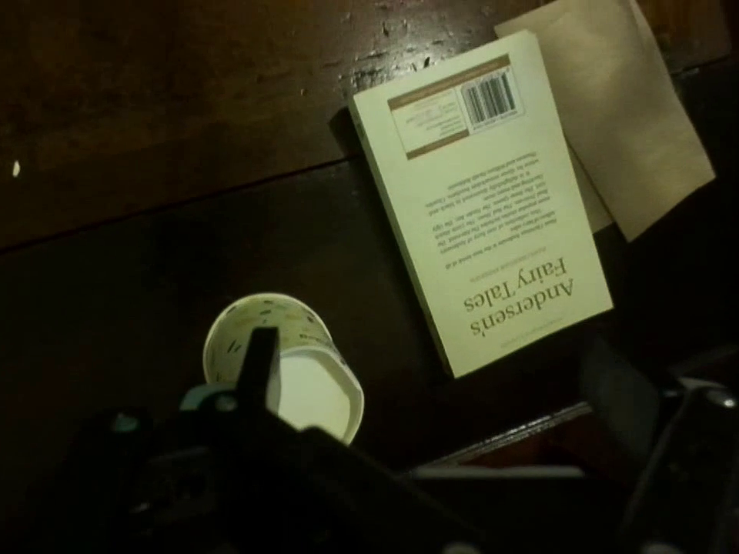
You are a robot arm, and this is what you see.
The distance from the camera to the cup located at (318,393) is 26.8 cm.
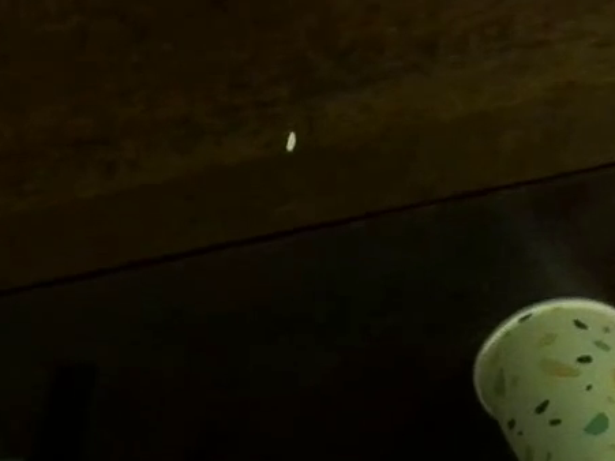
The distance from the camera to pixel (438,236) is 48.5 cm.
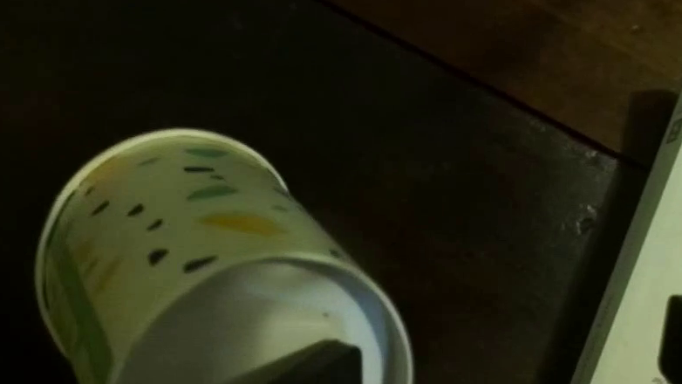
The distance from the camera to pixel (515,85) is 24.4 cm.
